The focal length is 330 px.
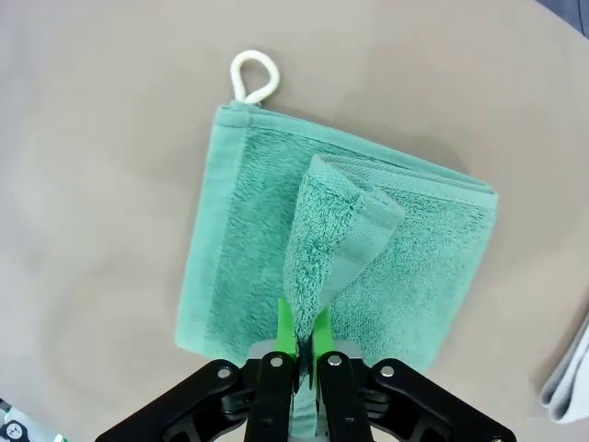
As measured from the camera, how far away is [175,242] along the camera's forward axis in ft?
0.69

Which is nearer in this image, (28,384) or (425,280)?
(425,280)

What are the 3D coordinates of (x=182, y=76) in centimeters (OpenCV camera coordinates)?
(-6.7, -8.8, 17.5)

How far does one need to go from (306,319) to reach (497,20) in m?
0.20

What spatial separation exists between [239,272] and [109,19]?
18.7 cm

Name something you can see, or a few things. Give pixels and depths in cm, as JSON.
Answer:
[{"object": "green towel", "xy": [241, 229], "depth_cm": 19.6}]

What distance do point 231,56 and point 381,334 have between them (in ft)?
0.61

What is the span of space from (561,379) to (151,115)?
1.357 feet

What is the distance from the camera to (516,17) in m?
0.15

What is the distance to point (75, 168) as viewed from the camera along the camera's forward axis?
19.6cm

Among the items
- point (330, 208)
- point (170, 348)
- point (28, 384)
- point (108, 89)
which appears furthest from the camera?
point (28, 384)

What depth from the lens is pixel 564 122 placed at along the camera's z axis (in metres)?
0.17

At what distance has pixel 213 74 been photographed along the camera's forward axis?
0.573 feet

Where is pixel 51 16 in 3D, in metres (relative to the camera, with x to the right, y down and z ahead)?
(-0.178, -0.152, 0.159)

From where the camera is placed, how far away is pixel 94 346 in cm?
25.0

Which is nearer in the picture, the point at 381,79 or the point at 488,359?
the point at 381,79

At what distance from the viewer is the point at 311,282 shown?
12.9 cm

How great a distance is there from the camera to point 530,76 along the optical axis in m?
0.16
